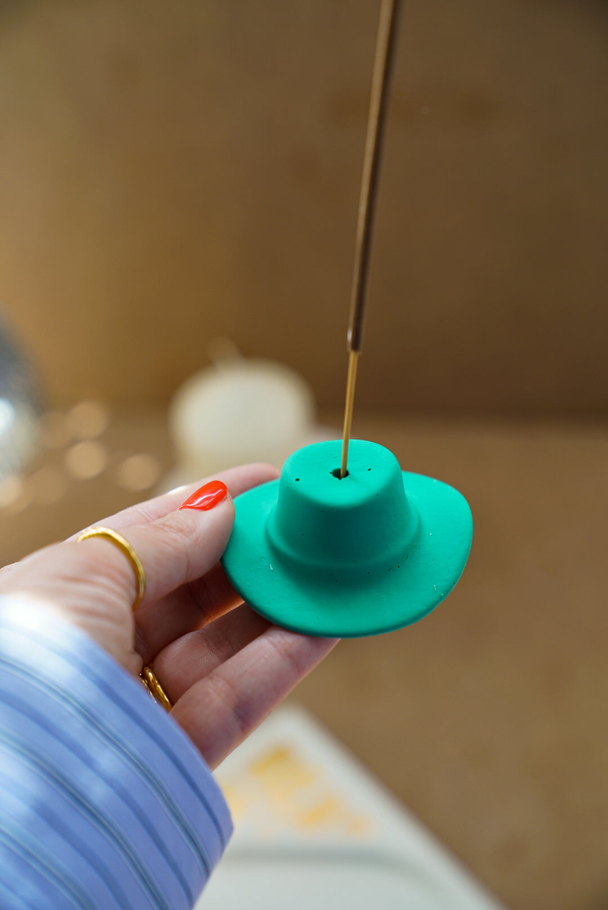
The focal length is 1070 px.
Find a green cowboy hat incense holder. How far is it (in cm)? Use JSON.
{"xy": [347, 543], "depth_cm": 31.6}
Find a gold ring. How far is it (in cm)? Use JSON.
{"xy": [125, 551], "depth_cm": 30.4}
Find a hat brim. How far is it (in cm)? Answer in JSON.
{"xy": [361, 586], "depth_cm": 32.2}
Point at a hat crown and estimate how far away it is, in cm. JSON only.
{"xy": [342, 507], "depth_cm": 30.9}
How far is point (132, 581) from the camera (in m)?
0.303
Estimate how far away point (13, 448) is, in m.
0.371
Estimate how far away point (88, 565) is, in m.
0.299
